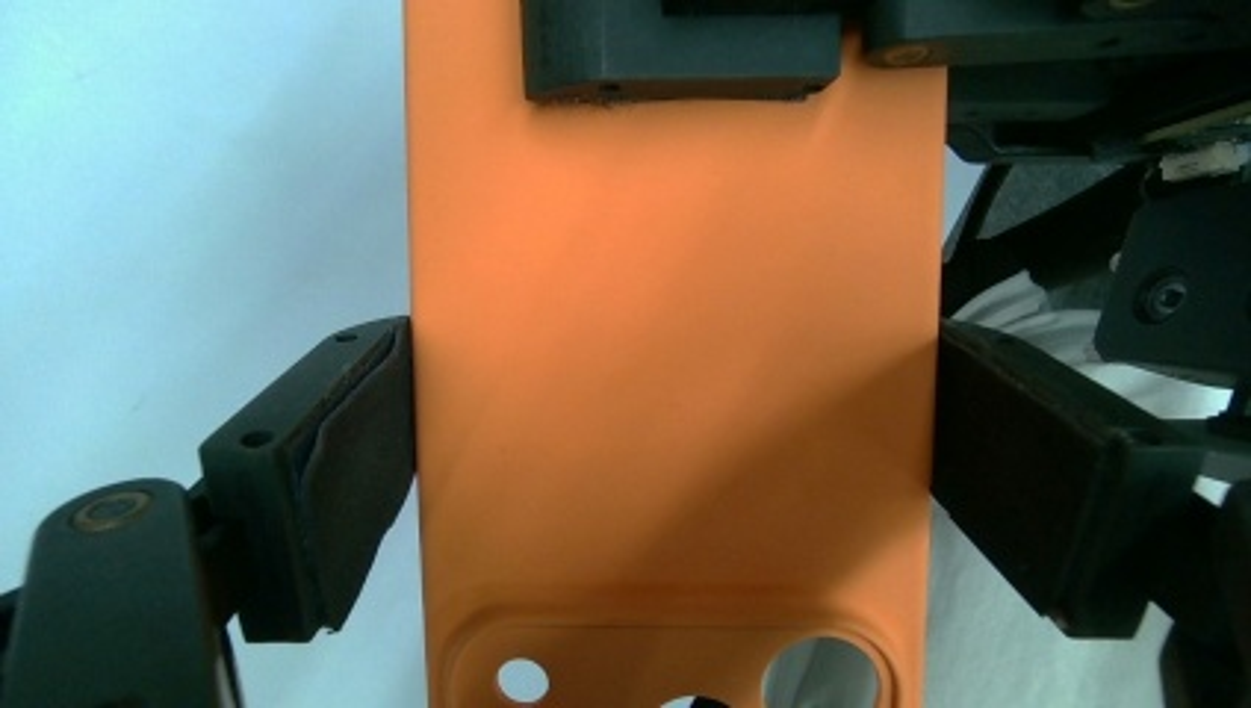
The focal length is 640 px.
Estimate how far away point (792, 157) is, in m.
0.082
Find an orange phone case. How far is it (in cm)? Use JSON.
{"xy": [671, 384], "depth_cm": 8.5}
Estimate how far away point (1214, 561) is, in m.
0.056
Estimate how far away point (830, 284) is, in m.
0.084
